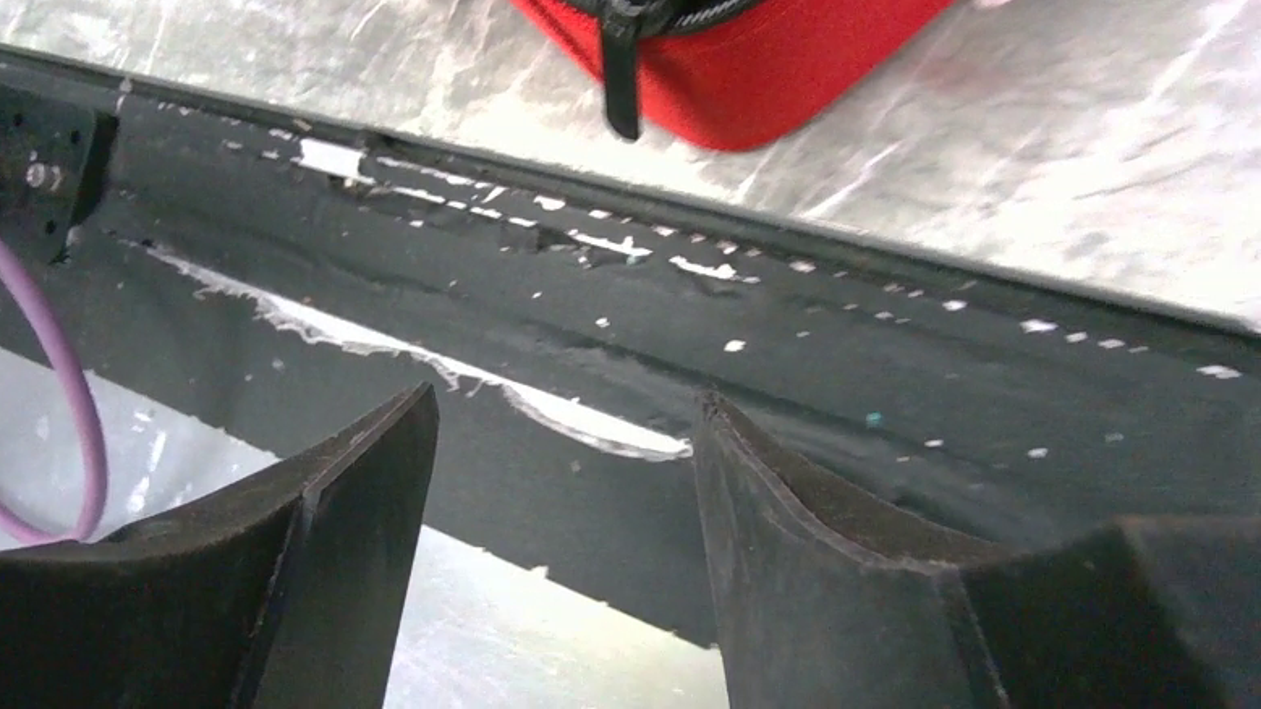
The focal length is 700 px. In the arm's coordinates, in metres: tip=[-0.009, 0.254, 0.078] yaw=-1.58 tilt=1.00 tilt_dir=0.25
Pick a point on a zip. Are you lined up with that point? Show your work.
Zip: at (672, 0)
Where the gripper would land if lowered vertically: (653, 396)
Gap right in the picture ~ 0.030 m
Gap up in the picture ~ 0.074 m
Picture right, in the arm's axes = (cos(yaw), sin(yaw)) = (cos(-1.58), sin(-1.58)) = (-0.009, -1.000)
Picture up, in the arm's axes = (-sin(yaw), cos(yaw)) = (1.000, -0.009)
Move = gap right * picture right + gap up * picture up = 0.030 * (-0.009, -1.000) + 0.074 * (1.000, -0.009) = (0.074, -0.031) m
Goal = tip + move = (-0.009, 0.254) + (0.074, -0.031) = (0.065, 0.223) m
Distance to move = sqrt(0.074**2 + (-0.031)**2) = 0.080 m
Lined up (within 0.02 m)? 0.080 >= 0.02, so no
